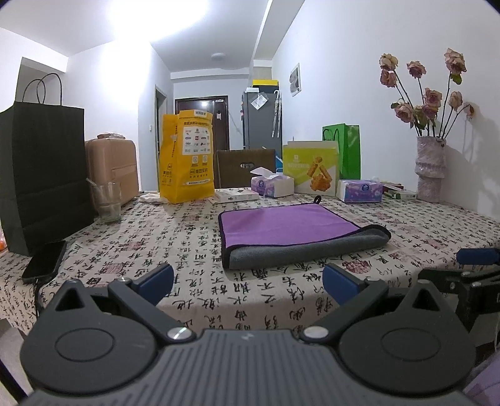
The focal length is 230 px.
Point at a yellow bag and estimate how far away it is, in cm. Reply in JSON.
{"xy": [187, 159], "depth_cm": 71.6}
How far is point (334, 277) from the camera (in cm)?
12.2
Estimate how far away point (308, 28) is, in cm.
173.0
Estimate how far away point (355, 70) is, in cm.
119.3
